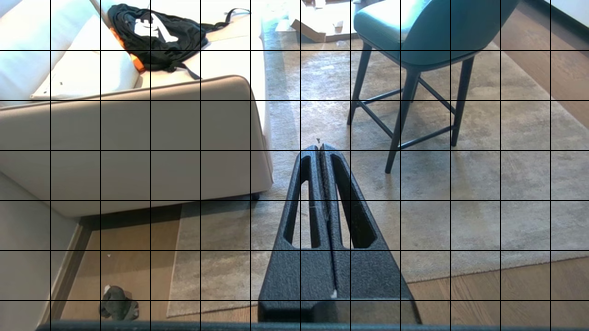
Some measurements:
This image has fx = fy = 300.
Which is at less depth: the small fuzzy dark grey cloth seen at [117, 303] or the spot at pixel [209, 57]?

The small fuzzy dark grey cloth seen at [117, 303] is closest.

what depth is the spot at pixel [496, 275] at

Estimated at 1060 mm.

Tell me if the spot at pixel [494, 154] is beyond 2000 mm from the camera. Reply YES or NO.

NO

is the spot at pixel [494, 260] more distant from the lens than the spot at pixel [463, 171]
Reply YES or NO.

NO

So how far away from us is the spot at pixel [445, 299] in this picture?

The camera is 1020 mm from the spot at pixel [445, 299].

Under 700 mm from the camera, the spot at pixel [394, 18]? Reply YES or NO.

NO

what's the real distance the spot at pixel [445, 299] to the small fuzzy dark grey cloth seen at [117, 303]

They're about 1145 mm apart.

